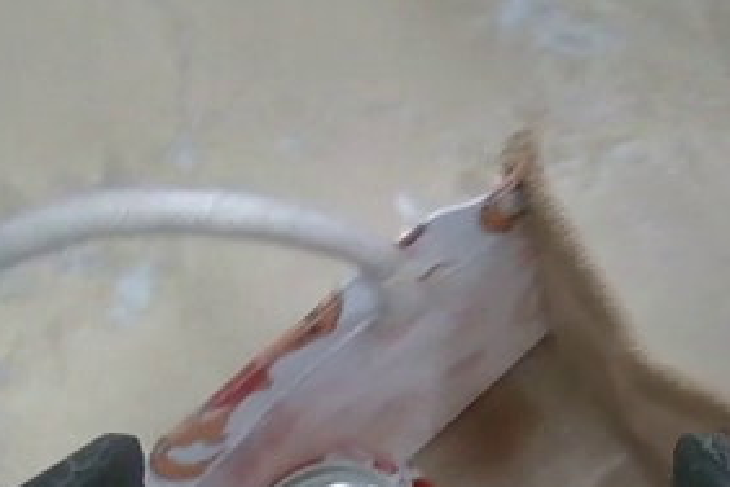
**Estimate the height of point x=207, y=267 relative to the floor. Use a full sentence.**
Relative to the floor, the height of point x=207, y=267 is 0.000 m.

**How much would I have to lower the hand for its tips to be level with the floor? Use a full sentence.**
To bring its tips level with the floor, the hand must descend 0.242 m.

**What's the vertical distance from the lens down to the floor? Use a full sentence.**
The camera is 0.389 m above the floor.

